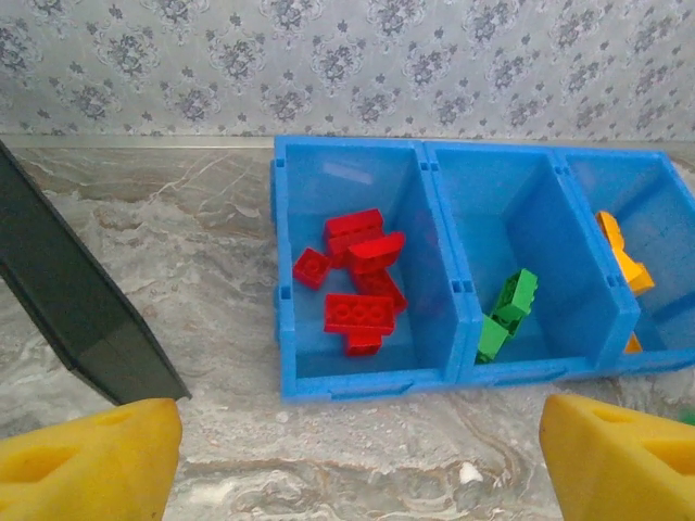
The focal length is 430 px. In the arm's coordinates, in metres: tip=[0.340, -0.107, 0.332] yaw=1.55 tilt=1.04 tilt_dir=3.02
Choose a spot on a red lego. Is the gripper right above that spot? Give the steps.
Red lego: at (312, 266)
Spot straight below the gripper: (293, 510)
Error right in the image ≈ 0.000 m
Error up in the image ≈ 0.223 m
Image right, in the arm's axes = (cos(yaw), sin(yaw)) = (cos(1.55), sin(1.55)) = (0.021, 1.000)
Image up, in the arm's axes = (-sin(yaw), cos(yaw)) = (-1.000, 0.021)
Move = error right * image right + error up * image up = 0.000 * (0.021, 1.000) + 0.223 * (-1.000, 0.021) = (-0.223, 0.005) m
New position = tip + move = (0.340, -0.107) + (-0.223, 0.005) = (0.117, -0.102) m
Distance to move = sqrt((-0.223)^2 + 0.005^2) = 0.223 m
Lined up (within 0.02 m)? 0.223 >= 0.02, so no
